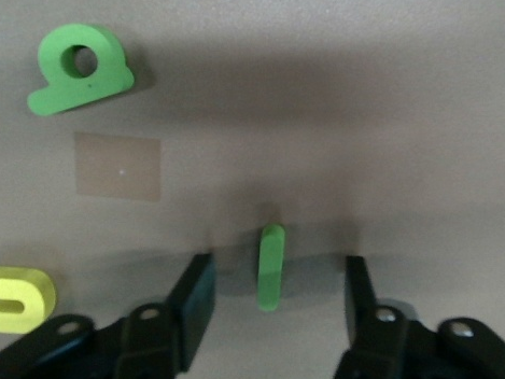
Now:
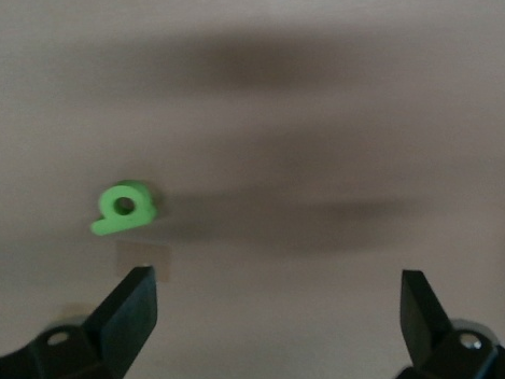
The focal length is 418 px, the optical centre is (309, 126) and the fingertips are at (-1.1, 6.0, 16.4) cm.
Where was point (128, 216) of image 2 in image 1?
[87, 80]
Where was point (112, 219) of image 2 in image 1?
[61, 85]
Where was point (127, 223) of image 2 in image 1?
[87, 93]
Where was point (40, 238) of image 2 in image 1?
out of view
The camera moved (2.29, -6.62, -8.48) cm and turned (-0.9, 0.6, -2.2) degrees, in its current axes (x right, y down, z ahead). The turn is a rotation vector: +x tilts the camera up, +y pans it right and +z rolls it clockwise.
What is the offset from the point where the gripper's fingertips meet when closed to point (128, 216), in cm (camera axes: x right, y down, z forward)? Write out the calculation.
In image 1: (87, 80)
Lens distortion: small
Corrected for the turn = (87, 80) rotated by (0.9, -0.6, 2.2) degrees = (83, 64)
Parallax in y = 64 − 216 = -152 px
Pixels from centre = 64 − 126 = -62 px
Depth = (focal length × move down − pixels from centre × move ahead) ÷ parallax = (418 × (-6.62) − (-62) × (-8.48)) ÷ (-152) = (-2767.16 − 525.76) ÷ (-152) = -3292.92 ÷ (-152) = 21.7 cm
Right of the camera = (x − centre x) × depth ÷ focal length = (128 − 309) × 21.7 ÷ 418 = -9.4 cm
Down from the camera = (y − centre y) × depth ÷ focal length = (216 − 126) × 21.7 ÷ 418 = 4.7 cm
From the fingertips = (right, down, depth) − fingertips = (-9.4, 4.7, 21.7) − (-1.1, 6.0, 16.4) = (-8.3, -1.3, 5.3) cm
Would closing now pinch that exact spot? no
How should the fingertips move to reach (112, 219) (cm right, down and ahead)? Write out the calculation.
In image 1: (61, 85)
Lens distortion: small
Corrected for the turn = (61, 85) rotated by (0.9, -0.6, 2.2) degrees = (56, 68)
Parallax in y = 68 − 219 = -151 px
Pixels from centre = 68 − 126 = -58 px
Depth = (focal length × move down − pixels from centre × move ahead) ÷ parallax = (418 × (-6.62) − (-58) × (-8.48)) ÷ (-151) = (-2767.16 − 491.84) ÷ (-151) = -3259 ÷ (-151) = 21.6 cm
Right of the camera = (x − centre x) × depth ÷ focal length = (112 − 309) × 21.6 ÷ 418 = -10.2 cm
Down from the camera = (y − centre y) × depth ÷ focal length = (219 − 126) × 21.6 ÷ 418 = 4.8 cm
From the fingertips = (right, down, depth) − fingertips = (-10.2, 4.8, 21.6) − (-1.1, 6.0, 16.4) = (-9.1, -1.2, 5.2) cm
Would closing now pinch that exact spot? no
